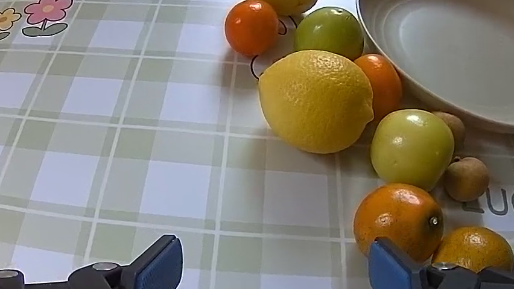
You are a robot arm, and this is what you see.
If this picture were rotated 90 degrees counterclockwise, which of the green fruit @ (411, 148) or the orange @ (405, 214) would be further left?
the green fruit
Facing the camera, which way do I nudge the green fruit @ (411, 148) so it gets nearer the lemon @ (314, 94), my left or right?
right
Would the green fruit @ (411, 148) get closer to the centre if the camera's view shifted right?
yes
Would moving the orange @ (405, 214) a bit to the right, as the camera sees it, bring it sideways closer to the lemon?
no
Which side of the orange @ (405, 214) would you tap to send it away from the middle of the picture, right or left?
left
